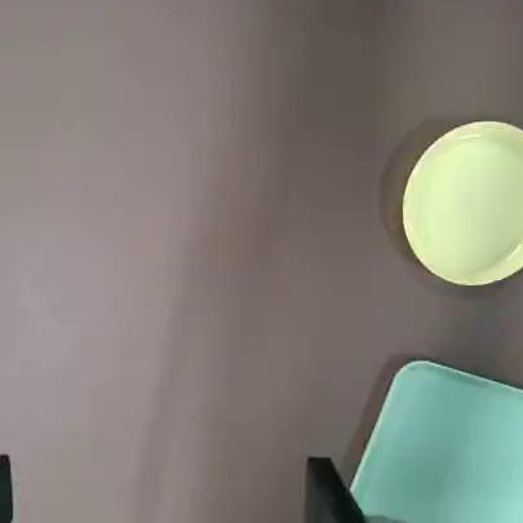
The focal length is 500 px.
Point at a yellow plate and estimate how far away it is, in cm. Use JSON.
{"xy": [479, 193], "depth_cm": 58.7}
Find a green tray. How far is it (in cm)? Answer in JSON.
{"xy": [474, 460], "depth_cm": 64.5}
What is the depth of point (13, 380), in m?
0.59
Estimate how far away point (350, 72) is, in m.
0.56
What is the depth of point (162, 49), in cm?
54.2
